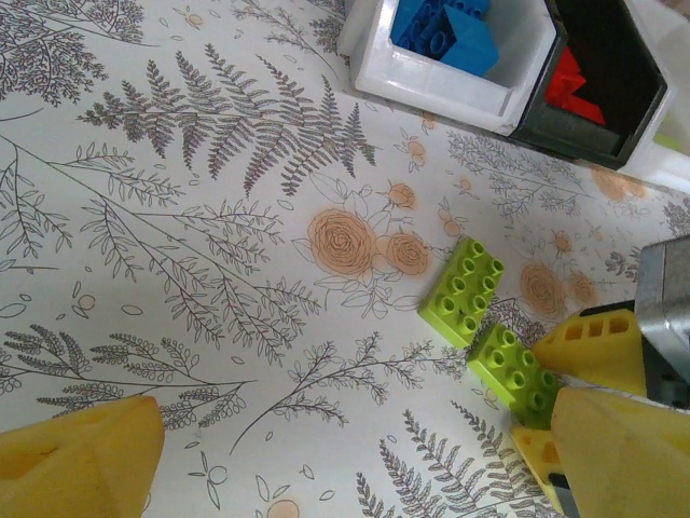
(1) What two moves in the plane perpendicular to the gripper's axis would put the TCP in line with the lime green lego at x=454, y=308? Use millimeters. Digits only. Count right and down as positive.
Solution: (54, 49)
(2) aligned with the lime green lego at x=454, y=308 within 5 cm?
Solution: No.
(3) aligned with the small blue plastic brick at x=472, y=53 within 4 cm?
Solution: No.
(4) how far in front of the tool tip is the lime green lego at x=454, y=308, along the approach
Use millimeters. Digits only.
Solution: 121
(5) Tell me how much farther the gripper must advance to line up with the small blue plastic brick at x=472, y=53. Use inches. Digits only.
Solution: 8.8
